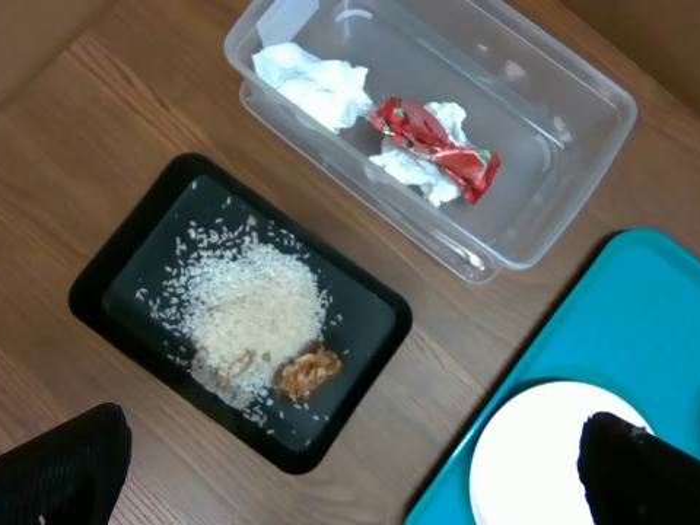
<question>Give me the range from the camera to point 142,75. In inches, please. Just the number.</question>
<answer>19.2</answer>
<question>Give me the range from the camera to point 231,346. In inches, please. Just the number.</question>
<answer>17.9</answer>
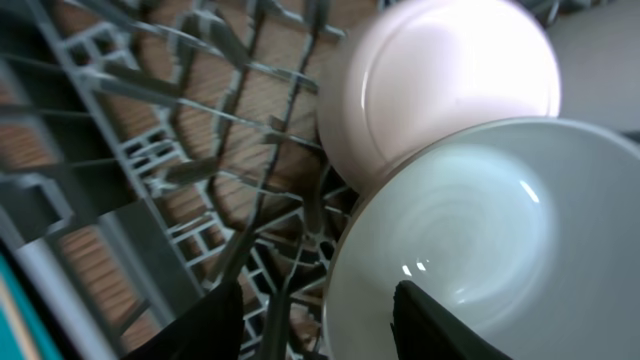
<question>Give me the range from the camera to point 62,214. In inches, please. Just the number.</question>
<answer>6.0</answer>
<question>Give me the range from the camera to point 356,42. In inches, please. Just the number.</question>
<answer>5.5</answer>
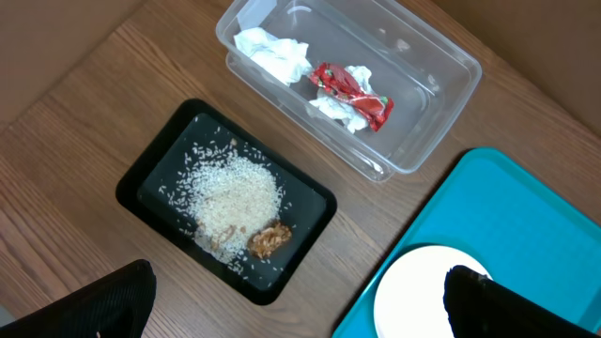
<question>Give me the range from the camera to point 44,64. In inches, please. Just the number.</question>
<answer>17.2</answer>
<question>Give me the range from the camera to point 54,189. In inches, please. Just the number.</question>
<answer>17.7</answer>
